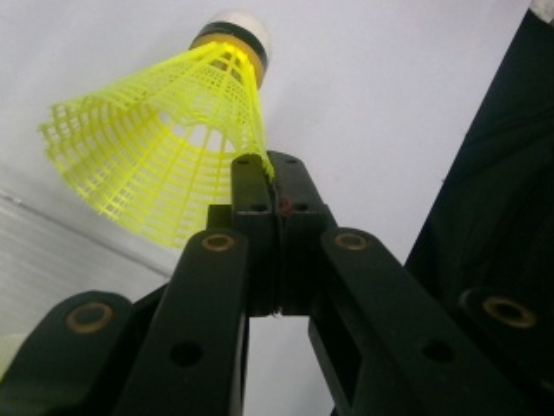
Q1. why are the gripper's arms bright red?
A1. they aren't red, the gripper's arms are black.

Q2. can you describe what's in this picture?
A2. a black two-fingered gripper is pinching the skirt edge of a yellow shuttlecock with a pale rounded tip. behind it is a plain whitish surface, with something dark along the right side.

Q3. In this picture, how far from the camera is the netting at (163, 151)? No need to be exact.
A3. 17cm or so.

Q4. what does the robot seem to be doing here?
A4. it seems to be picking up or moving a shuttlecock.

